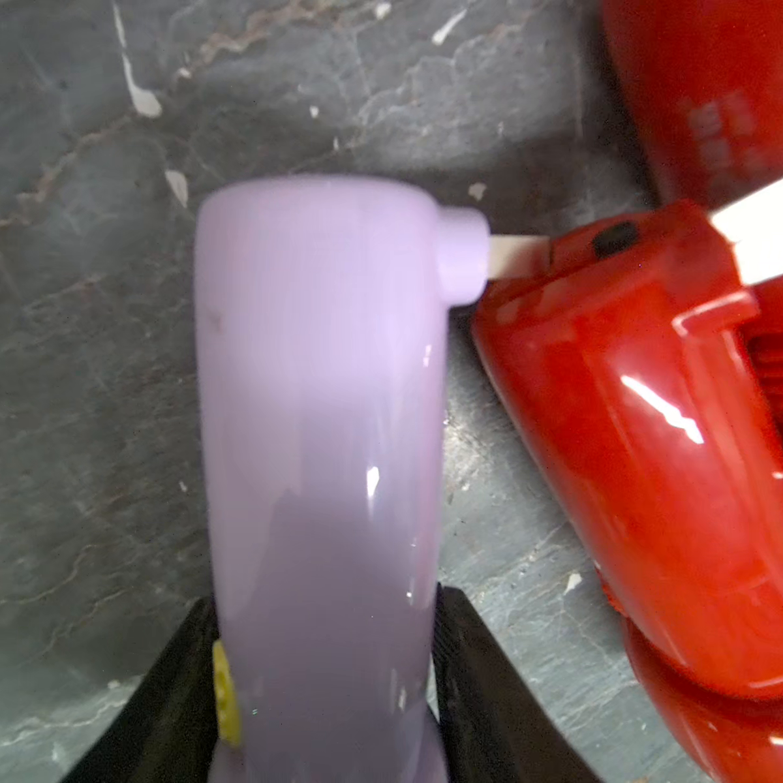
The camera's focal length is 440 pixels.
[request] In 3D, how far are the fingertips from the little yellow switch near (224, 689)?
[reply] Approximately 30 millimetres.
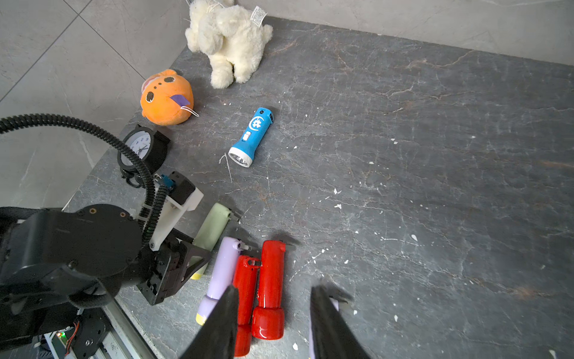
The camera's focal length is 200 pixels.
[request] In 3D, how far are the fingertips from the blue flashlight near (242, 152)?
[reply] Approximately 295 millimetres.
